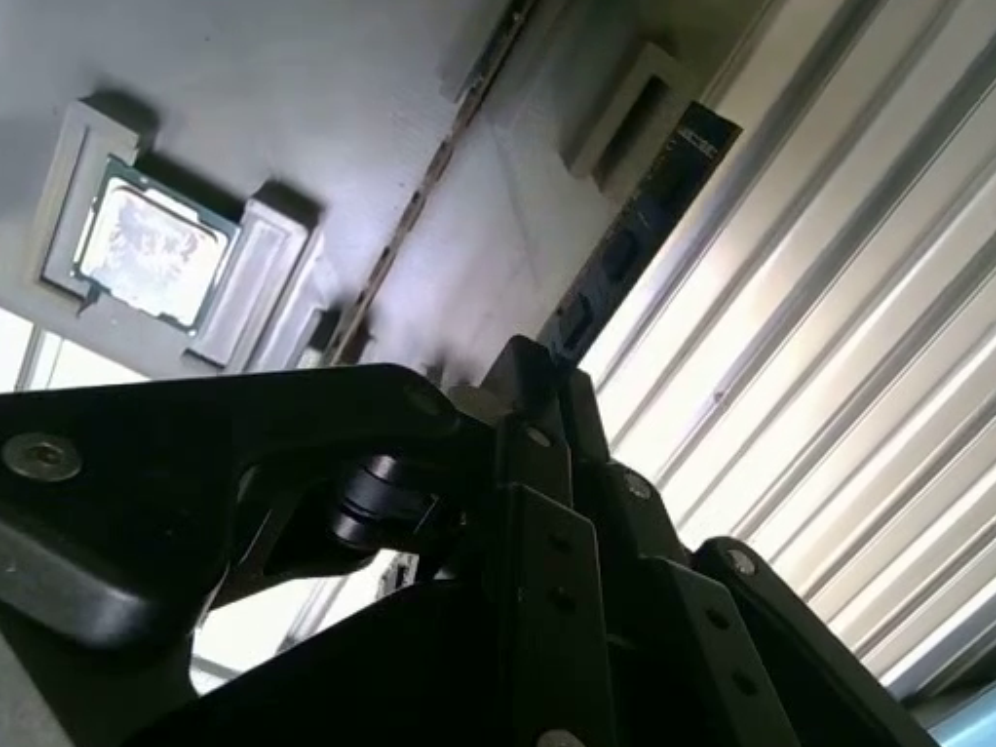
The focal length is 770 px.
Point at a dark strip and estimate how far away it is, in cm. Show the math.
Location: (640, 231)
Opposite edges: (557, 354), (716, 116)
Span in pixels = sqrt((716 - 557)^2 + (354 - 116)^2) = 286 px
Real span: about 5.1 cm
Depth = focal length * real span / span in pixels = 770 * 5.1 / 286 = 13.7 cm
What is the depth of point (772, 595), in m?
0.109
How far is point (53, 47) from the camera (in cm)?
19.3
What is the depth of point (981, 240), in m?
0.226
